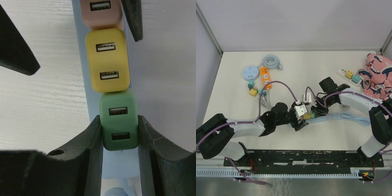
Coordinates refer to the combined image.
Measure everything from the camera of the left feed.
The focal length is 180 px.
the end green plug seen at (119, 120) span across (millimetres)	25
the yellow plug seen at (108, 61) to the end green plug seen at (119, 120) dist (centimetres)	4.0
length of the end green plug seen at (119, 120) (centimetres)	4.1
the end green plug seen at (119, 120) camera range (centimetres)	12.0
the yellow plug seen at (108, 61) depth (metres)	0.113
